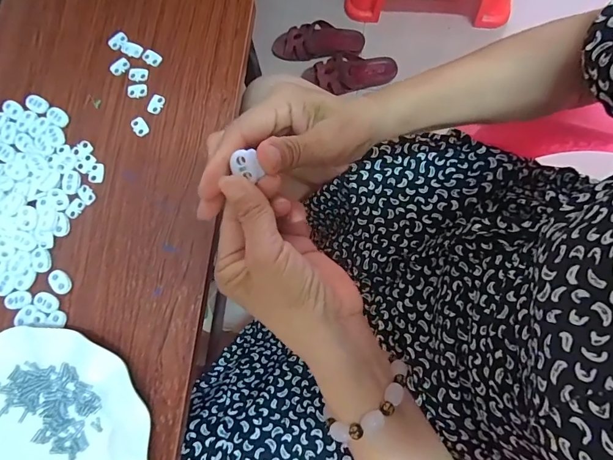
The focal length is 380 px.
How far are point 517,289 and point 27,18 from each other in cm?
53.9

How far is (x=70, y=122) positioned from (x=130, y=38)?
104 mm

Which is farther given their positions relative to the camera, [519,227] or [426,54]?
[426,54]

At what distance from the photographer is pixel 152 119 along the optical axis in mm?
367

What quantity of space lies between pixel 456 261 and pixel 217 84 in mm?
303

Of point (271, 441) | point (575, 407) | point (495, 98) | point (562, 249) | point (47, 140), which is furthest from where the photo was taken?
point (271, 441)

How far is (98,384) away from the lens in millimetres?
318

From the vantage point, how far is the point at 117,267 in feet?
1.134

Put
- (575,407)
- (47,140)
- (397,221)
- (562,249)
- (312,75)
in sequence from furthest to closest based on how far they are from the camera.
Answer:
(312,75) > (397,221) > (47,140) > (562,249) > (575,407)

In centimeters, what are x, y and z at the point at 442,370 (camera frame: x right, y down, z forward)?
(13.3, 13.8, 37.3)

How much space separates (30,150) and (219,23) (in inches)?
8.62

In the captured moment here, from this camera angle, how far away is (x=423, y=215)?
0.440 m

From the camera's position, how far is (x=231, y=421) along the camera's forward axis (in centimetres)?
41.8

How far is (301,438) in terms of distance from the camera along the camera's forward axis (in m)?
0.401

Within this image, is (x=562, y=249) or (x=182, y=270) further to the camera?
(x=182, y=270)

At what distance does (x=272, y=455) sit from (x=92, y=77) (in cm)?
42.4

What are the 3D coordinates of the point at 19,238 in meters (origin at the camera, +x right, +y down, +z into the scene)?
(-0.256, 0.007, 0.342)

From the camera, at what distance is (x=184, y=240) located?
349mm

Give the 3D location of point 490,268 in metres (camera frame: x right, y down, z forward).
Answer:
(0.172, 0.036, 0.355)

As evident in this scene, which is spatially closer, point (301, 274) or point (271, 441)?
point (301, 274)

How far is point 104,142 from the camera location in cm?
36.5

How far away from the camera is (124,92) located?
0.373 meters

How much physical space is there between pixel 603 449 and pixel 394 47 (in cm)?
99.0
